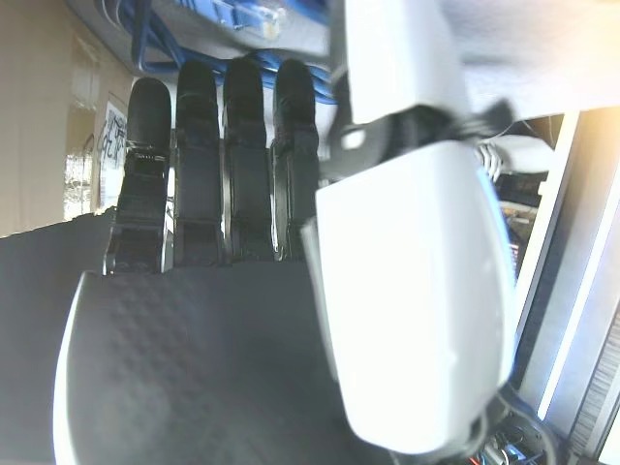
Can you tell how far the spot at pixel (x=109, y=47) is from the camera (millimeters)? 280 mm
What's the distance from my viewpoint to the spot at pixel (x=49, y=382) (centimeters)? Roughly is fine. 78 cm
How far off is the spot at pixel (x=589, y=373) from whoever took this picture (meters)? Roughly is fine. 0.35 m
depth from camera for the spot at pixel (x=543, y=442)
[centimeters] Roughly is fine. 36 cm
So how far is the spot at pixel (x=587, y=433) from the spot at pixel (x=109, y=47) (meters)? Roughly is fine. 0.66 m
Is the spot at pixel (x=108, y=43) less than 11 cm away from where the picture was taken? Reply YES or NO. NO
